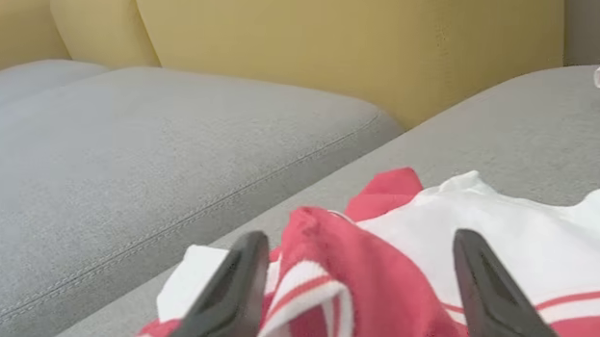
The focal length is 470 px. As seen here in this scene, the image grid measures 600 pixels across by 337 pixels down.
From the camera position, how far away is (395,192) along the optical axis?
0.239 meters

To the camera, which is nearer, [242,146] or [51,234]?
[51,234]

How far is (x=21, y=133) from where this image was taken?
84.0 centimetres

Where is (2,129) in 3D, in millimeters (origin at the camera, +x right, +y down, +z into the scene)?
(-544, -70, 931)

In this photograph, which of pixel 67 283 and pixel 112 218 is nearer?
pixel 67 283

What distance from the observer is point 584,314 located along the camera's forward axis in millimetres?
134

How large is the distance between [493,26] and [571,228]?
0.485 metres

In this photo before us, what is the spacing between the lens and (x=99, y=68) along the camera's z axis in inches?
63.74

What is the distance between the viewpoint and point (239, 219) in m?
0.481

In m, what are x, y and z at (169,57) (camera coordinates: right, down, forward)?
(-0.350, -0.302, 1.361)

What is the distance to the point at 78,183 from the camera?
0.542 meters

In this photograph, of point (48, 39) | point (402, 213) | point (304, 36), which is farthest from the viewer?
point (48, 39)

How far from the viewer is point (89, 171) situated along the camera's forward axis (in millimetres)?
564

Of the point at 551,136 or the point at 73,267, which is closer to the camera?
the point at 551,136

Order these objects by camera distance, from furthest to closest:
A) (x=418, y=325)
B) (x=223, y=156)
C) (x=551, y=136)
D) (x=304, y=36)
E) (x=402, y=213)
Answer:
1. (x=304, y=36)
2. (x=223, y=156)
3. (x=551, y=136)
4. (x=402, y=213)
5. (x=418, y=325)

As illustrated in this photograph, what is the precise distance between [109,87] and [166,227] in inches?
26.39

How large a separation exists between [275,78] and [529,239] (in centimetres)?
76.4

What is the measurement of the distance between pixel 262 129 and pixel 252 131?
0.011m

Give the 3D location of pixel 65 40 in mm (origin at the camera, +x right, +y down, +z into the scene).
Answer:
(-1062, -580, 2325)

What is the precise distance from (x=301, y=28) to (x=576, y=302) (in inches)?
27.39

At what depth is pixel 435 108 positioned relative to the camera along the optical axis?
620mm

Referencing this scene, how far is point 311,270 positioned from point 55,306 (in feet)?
1.223

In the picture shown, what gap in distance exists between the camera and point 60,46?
2.393m
